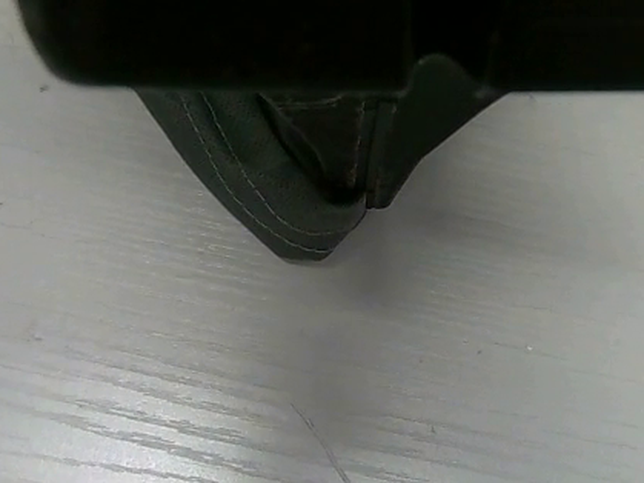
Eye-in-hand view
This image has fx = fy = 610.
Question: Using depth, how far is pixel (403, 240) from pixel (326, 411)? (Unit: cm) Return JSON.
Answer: {"estimate_cm": 4.4}

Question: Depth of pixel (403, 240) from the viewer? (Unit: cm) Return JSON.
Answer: {"estimate_cm": 14.6}

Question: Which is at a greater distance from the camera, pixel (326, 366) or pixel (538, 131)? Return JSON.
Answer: {"estimate": "pixel (538, 131)"}

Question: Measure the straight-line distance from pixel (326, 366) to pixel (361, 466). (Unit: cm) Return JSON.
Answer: {"estimate_cm": 2.3}

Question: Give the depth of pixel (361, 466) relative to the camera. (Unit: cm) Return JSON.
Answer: {"estimate_cm": 12.8}

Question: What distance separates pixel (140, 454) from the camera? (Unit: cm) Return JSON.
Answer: {"estimate_cm": 12.8}

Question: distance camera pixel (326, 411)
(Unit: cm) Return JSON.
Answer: {"estimate_cm": 13.2}

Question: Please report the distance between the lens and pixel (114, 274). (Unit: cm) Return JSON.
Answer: {"estimate_cm": 14.1}

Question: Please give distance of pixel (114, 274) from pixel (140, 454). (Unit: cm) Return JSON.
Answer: {"estimate_cm": 4.1}

